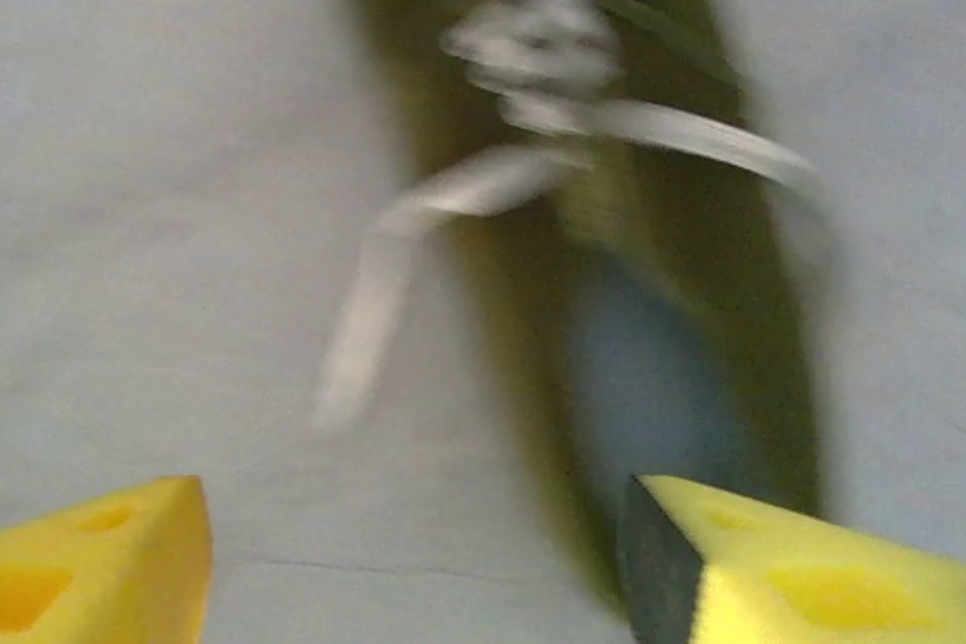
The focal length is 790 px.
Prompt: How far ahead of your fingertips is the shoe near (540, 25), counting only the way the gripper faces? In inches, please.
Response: 5.2

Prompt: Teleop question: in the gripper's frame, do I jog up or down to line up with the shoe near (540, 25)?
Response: up

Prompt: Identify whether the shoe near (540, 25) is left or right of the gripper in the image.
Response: right

